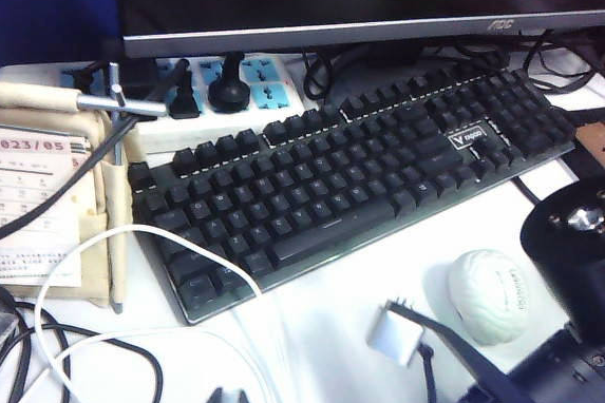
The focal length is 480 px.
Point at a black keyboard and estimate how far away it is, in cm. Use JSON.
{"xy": [352, 178], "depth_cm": 41.0}
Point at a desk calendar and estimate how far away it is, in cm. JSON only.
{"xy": [4, 204], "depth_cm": 29.5}
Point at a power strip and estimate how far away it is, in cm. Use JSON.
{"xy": [172, 138], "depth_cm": 42.3}
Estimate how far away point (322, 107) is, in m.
0.444
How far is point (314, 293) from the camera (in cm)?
38.7
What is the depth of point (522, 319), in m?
0.362
